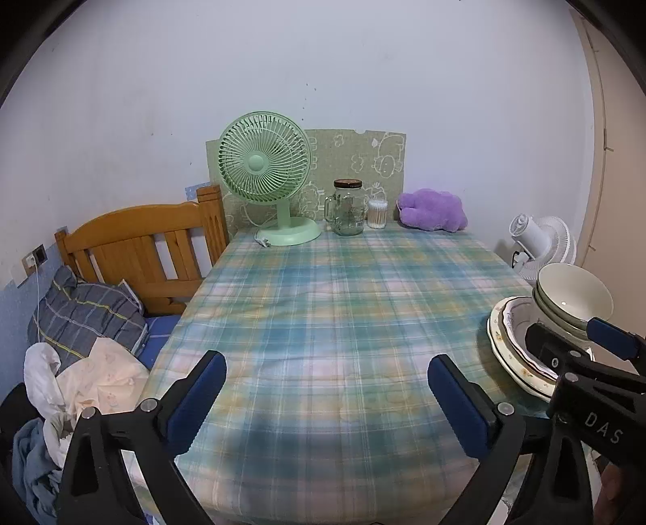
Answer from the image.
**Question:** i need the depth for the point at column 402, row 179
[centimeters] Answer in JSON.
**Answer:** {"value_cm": 69}

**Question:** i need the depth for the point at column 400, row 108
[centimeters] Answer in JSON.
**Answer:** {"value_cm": 57}

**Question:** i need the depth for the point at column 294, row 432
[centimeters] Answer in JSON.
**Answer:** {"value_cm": 22}

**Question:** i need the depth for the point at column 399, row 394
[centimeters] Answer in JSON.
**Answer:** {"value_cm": 25}

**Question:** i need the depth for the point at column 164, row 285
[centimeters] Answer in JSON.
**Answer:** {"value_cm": 82}

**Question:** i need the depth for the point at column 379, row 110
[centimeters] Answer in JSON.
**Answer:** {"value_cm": 58}

